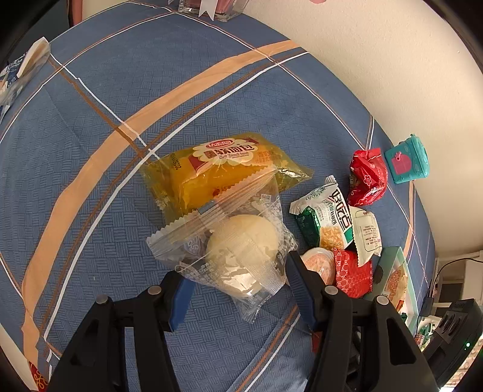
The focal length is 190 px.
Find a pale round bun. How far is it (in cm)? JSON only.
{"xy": [244, 241], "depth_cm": 10.0}
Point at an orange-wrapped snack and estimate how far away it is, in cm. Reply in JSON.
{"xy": [187, 177], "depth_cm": 9.5}
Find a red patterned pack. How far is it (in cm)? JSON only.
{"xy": [368, 165], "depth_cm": 16.6}
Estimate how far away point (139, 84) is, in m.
0.14
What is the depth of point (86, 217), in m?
0.11
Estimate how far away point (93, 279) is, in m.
0.10
